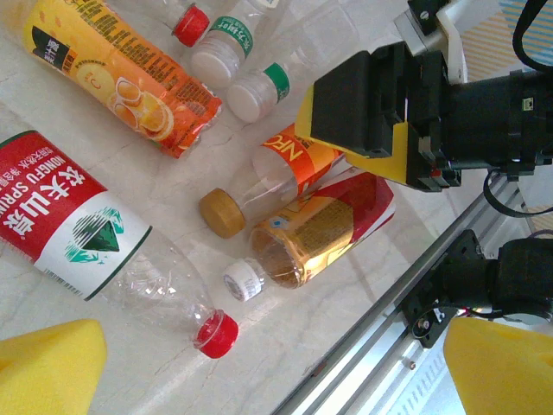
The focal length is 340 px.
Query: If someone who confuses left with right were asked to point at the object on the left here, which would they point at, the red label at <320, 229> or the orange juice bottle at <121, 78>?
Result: the red label
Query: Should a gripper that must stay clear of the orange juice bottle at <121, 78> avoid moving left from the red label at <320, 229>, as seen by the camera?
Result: yes
